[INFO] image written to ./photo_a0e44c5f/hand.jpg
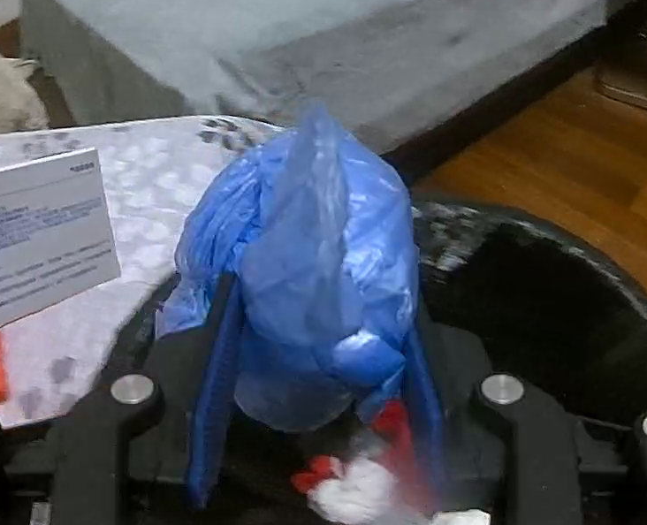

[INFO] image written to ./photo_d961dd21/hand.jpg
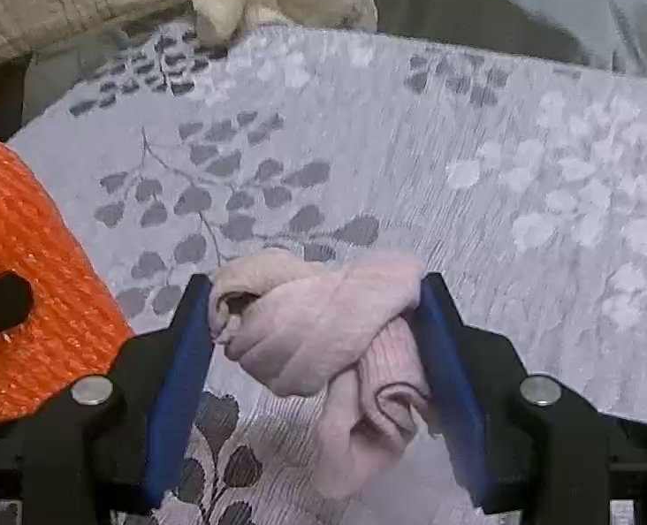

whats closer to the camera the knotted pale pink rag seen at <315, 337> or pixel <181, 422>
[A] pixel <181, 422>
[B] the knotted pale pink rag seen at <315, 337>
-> A
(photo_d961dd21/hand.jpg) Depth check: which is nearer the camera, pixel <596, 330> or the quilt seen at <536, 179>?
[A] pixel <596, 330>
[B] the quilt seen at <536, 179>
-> A
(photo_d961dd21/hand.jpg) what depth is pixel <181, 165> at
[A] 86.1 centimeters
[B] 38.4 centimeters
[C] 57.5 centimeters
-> B
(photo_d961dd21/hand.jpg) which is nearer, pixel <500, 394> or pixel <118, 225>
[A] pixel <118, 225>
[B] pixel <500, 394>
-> B
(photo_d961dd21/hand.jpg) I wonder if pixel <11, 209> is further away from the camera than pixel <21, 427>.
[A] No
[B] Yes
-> B
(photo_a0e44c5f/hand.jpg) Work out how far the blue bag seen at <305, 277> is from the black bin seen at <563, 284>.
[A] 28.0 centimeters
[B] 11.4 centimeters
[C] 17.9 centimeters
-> A
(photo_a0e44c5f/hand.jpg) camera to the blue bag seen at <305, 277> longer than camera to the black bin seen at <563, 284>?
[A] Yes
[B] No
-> B
